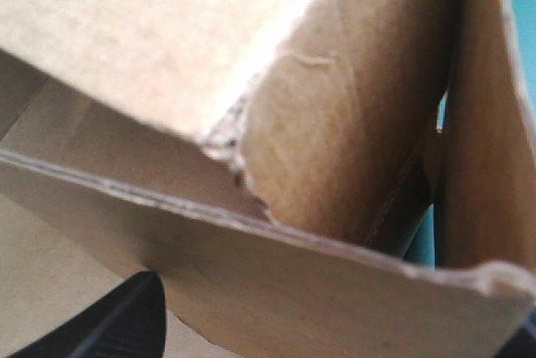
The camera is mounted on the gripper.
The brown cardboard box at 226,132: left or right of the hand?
Left
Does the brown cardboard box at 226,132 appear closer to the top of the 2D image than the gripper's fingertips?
Yes
